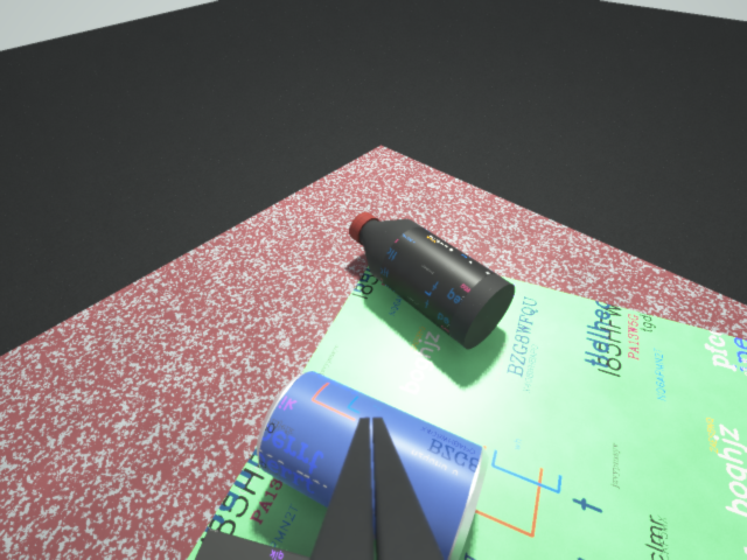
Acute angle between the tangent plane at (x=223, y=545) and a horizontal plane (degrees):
0
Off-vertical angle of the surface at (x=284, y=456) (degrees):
39
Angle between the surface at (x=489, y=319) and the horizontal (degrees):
90
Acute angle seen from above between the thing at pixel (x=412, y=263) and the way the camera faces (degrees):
40
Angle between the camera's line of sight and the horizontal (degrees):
47
